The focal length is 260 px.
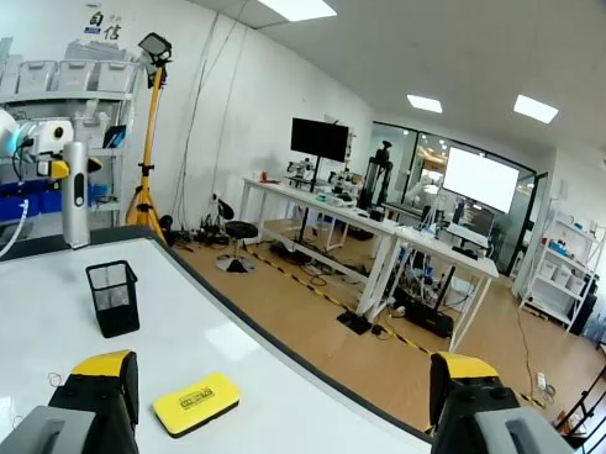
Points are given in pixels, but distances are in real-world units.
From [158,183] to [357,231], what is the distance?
315.2 centimetres

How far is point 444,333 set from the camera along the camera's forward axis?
181.8 centimetres

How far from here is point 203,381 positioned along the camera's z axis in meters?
0.271

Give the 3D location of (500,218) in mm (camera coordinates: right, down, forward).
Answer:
(4473, -265, 4636)

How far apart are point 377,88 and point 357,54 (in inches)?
51.50

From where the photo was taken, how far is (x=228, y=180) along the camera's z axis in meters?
3.070

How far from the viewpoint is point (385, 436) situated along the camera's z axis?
10.15 inches

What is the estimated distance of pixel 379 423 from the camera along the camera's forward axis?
280mm

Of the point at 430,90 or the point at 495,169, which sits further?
the point at 430,90

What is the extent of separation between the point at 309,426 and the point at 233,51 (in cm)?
329.1

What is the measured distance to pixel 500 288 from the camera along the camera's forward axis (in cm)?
335.2

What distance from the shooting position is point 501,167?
150.9 centimetres

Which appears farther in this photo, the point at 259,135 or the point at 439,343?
the point at 259,135

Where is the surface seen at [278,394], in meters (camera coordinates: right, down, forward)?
(-0.031, 0.233, 0.309)

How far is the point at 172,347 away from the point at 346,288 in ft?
7.204

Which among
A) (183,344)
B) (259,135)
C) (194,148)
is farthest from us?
(259,135)

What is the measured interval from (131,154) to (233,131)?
4.151ft

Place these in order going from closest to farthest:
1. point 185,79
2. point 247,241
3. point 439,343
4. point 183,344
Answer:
point 183,344 < point 439,343 < point 185,79 < point 247,241

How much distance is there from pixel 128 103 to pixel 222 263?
1.759 meters

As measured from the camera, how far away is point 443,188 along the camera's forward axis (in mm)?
1902

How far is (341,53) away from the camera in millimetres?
2961

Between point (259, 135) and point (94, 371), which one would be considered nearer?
point (94, 371)

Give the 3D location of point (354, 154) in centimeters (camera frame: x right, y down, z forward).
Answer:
(114.3, -158.3, 548.1)
